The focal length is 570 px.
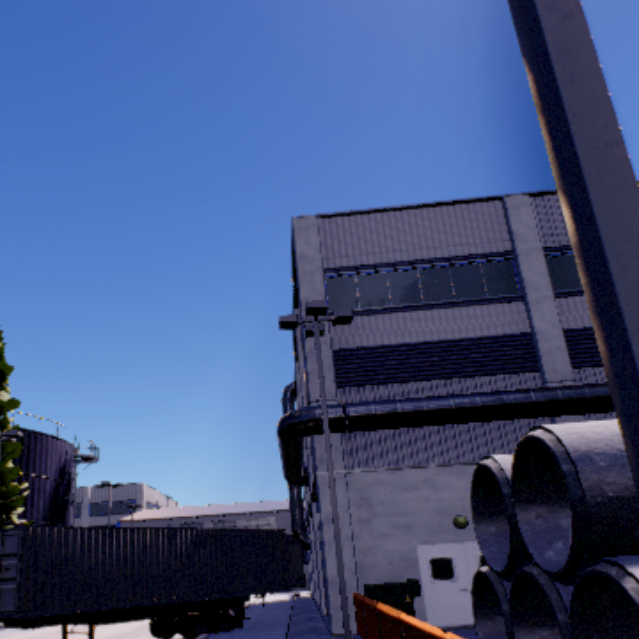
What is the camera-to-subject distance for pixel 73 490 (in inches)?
1612

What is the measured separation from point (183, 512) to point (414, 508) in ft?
180

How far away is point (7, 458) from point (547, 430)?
104 ft

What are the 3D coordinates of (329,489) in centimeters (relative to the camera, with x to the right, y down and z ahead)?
(27, 575, 1853)

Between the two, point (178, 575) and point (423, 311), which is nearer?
point (178, 575)

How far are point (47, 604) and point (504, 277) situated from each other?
18.9 meters

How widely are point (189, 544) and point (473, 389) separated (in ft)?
36.8

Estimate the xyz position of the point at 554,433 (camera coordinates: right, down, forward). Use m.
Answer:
(2.95, 1.53, 7.57)

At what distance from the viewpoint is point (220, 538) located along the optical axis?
19528 millimetres

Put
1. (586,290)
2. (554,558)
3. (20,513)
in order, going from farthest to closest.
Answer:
1. (20,513)
2. (554,558)
3. (586,290)

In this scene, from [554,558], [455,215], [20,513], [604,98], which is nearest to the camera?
[604,98]

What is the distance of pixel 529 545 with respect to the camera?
8234mm

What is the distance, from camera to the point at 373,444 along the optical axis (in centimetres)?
1945

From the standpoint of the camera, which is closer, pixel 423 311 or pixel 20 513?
pixel 423 311

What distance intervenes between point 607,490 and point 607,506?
18 centimetres

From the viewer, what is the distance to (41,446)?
120 feet

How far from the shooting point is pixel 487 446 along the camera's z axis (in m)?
19.6

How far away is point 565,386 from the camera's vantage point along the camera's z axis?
758 inches

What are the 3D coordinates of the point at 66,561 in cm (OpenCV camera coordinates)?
(-730, 702, 1482)

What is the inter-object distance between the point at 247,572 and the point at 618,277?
2067 centimetres

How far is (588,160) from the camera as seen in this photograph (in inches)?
89.6

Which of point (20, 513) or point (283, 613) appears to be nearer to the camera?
point (283, 613)

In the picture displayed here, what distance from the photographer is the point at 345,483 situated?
733 inches
